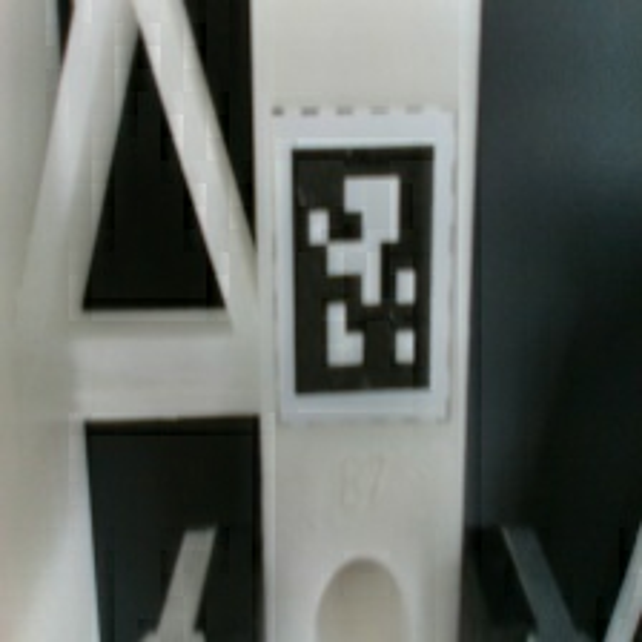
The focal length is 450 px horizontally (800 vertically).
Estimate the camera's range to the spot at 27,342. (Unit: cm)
7.1
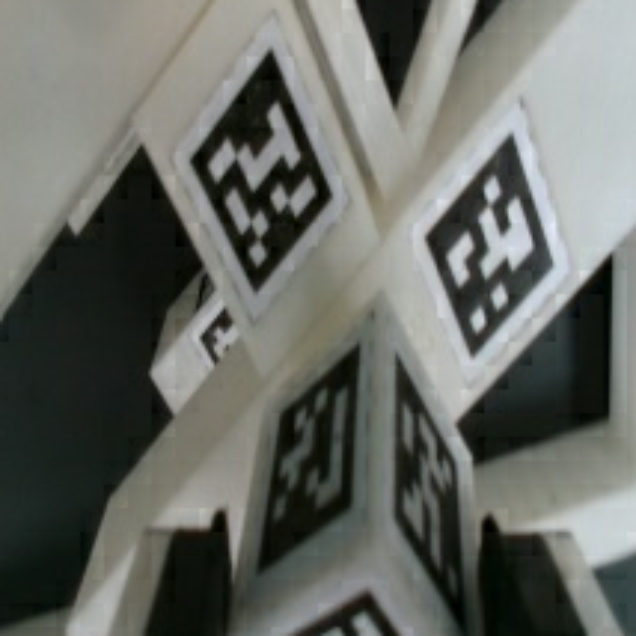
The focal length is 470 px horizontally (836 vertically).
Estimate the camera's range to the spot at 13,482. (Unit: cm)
21.5
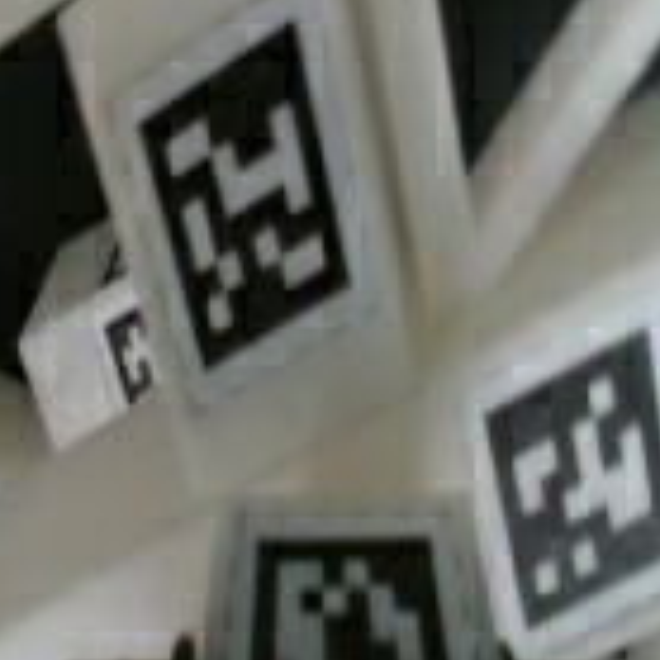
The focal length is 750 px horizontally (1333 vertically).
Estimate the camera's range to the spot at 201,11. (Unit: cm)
8.7
